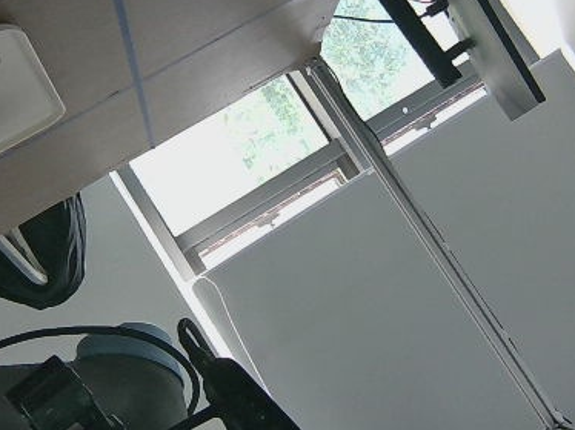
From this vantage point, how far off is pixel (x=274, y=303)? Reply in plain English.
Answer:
In this image, the depth of pixel (x=274, y=303) is roughly 253.0 cm.
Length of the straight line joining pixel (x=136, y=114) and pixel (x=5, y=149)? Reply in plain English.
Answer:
Going straight from pixel (x=136, y=114) to pixel (x=5, y=149) covers 25.5 cm.
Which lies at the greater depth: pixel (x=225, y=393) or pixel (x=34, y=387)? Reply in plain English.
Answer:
In this photo, of pixel (x=225, y=393) and pixel (x=34, y=387), the more distant one is pixel (x=225, y=393).
